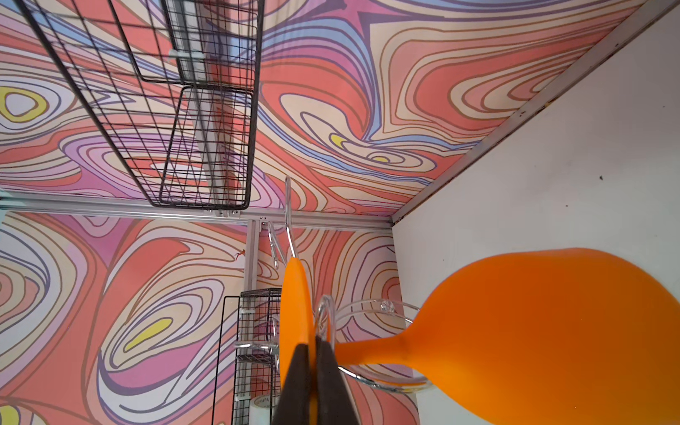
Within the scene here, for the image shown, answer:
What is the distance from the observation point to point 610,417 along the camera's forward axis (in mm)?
122

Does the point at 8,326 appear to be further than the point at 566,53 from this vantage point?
Yes

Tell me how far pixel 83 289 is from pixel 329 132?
623mm

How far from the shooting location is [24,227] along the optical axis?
567 mm

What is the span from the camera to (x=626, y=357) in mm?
119

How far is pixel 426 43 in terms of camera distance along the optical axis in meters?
0.349

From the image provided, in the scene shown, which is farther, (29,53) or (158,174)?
(158,174)

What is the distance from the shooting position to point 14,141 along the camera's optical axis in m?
0.437

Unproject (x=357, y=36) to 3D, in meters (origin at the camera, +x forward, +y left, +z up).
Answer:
(0.335, -0.019, 0.199)

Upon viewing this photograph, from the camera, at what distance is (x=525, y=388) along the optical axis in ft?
0.394

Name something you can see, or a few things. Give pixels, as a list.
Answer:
- wine glass (553, 347)

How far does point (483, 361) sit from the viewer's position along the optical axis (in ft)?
0.398

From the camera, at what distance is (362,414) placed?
666 millimetres

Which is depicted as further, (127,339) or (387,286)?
(387,286)

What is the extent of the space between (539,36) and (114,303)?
856 mm

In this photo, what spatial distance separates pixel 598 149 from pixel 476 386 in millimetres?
342

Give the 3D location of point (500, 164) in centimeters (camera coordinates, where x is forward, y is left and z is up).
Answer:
(46.6, -24.5, 7.1)

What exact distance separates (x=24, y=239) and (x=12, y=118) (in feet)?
1.041
